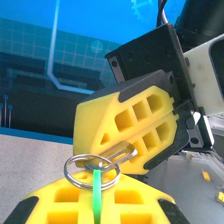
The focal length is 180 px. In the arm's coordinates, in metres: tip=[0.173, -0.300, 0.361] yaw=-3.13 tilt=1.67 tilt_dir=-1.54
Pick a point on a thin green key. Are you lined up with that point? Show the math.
Thin green key: at (96, 200)
Going straight down, the gripper lands at: (97, 178)
Gap right in the picture ≈ -0.003 m
Gap up in the picture ≈ -0.027 m
Picture right, in the arm's axes = (cos(yaw), sin(yaw)) = (cos(-3.13), sin(-3.13)) = (-1.000, -0.012)
Picture up, in the arm's axes = (-sin(yaw), cos(yaw)) = (0.012, -1.000)
Move = gap right · picture right + gap up · picture up = -0.003 · (-1.000, -0.012) + (-0.027) · (0.012, -1.000) = (0.003, 0.027) m
New position = tip + move = (0.173, -0.300) + (0.003, 0.027) = (0.176, -0.273) m
Length of the move = √(0.003² + 0.027²) = 0.027 m
Lined up (within 0.02 m)? 0.027 ≥ 0.02, so no
